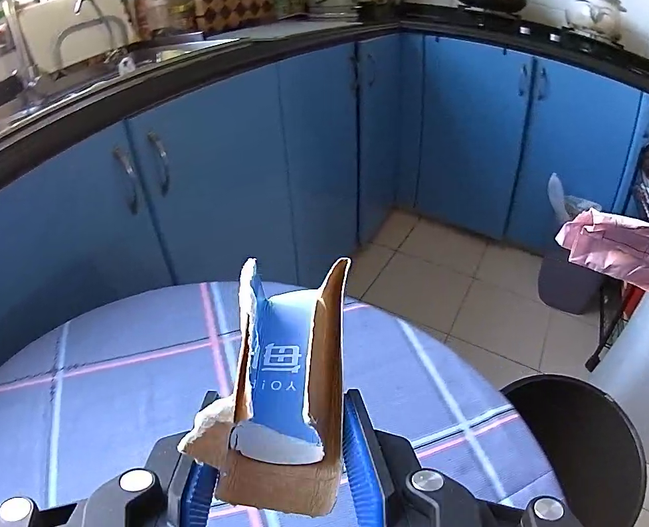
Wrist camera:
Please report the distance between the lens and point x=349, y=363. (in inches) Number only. 13.5
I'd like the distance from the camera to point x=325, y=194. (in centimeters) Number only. 110.6
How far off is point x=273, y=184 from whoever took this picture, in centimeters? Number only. 87.7
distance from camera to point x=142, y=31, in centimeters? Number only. 92.1
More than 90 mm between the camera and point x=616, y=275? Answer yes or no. yes
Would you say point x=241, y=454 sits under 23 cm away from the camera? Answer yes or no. yes
